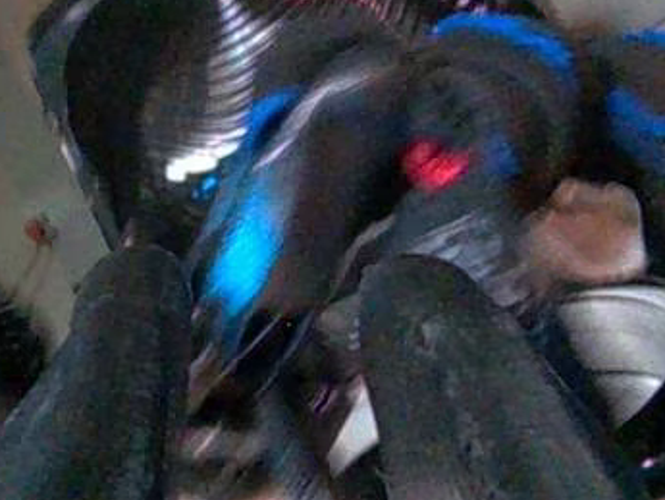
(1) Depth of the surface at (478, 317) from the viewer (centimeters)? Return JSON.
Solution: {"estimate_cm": 7.9}
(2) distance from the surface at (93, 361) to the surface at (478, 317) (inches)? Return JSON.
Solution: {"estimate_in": 1.5}
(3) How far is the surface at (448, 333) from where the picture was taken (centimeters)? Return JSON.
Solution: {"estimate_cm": 7.8}
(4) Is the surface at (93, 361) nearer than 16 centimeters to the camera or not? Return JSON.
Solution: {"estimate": true}
